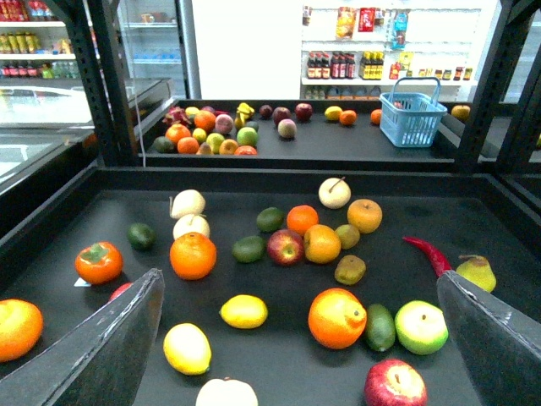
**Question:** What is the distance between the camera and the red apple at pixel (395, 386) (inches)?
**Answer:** 17.1 in

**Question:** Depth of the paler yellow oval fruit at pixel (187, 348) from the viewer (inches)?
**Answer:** 20.2 in

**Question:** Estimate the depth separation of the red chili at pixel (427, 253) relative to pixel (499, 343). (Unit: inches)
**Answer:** 26.8 in

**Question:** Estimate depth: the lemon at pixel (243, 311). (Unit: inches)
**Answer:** 23.2 in

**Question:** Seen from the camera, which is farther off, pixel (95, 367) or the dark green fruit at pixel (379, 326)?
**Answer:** the dark green fruit at pixel (379, 326)

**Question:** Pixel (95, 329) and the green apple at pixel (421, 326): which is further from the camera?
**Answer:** the green apple at pixel (421, 326)

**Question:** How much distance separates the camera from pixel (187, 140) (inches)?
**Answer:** 51.6 in

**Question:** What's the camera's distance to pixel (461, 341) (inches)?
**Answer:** 3.6 in

